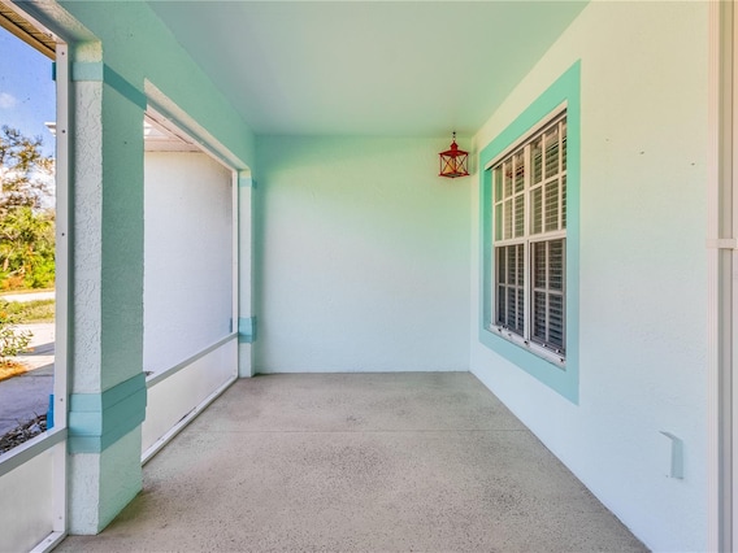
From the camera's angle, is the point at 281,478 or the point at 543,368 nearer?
the point at 281,478

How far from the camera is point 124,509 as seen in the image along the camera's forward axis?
195 centimetres

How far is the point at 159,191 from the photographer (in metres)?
3.69

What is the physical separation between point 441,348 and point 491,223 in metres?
1.64

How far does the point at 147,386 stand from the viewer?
229cm

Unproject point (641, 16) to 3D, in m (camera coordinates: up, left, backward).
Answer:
(1.28, -1.33, -1.78)

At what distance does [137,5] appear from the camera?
80.0 inches

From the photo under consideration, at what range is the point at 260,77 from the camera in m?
3.02

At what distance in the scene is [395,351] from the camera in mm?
4509

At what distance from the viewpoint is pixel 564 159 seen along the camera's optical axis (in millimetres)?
2606

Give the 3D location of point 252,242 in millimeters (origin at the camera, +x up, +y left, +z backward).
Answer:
(415, 1406, -4299)

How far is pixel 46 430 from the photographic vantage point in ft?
5.58

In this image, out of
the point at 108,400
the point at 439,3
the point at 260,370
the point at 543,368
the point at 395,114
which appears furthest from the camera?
the point at 260,370

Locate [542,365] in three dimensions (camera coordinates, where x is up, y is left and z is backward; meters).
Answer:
(-0.68, -1.32, -2.74)

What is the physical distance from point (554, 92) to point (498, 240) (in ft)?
5.25

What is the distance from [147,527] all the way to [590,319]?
271 centimetres

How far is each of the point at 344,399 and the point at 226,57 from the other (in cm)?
316

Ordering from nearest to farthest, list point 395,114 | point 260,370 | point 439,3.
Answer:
point 439,3, point 395,114, point 260,370

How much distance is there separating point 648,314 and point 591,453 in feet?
3.11

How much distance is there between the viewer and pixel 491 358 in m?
3.84

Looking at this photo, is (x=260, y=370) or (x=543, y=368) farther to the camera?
(x=260, y=370)

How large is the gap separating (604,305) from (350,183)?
315cm
